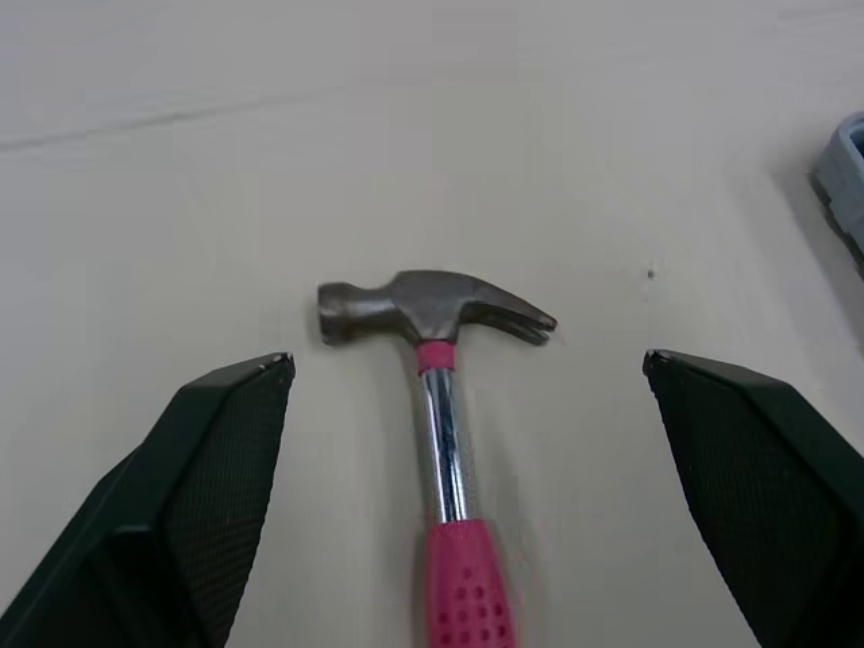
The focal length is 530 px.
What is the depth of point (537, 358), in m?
0.166
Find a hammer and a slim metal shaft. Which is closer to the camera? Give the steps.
Hammer: pixel (424, 307), depth ≈ 16.4 cm
Slim metal shaft: pixel (451, 489), depth ≈ 13.9 cm
Compare the depths: 13.9 < 16.4
Closer: slim metal shaft
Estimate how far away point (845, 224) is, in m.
0.177
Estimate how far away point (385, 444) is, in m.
0.154
